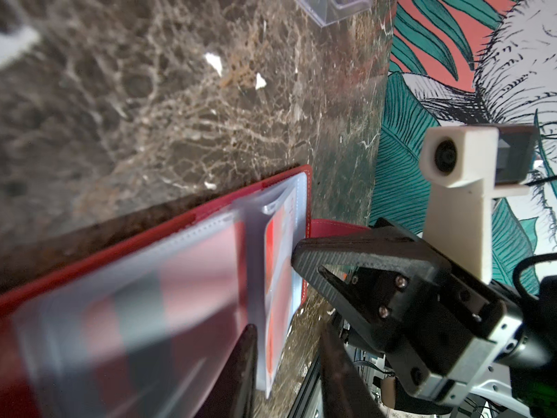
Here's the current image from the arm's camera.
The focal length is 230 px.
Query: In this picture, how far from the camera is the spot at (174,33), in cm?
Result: 6.6 centimetres.
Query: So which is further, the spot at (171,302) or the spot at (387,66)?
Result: The spot at (387,66).
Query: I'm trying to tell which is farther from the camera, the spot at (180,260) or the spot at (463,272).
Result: The spot at (463,272).
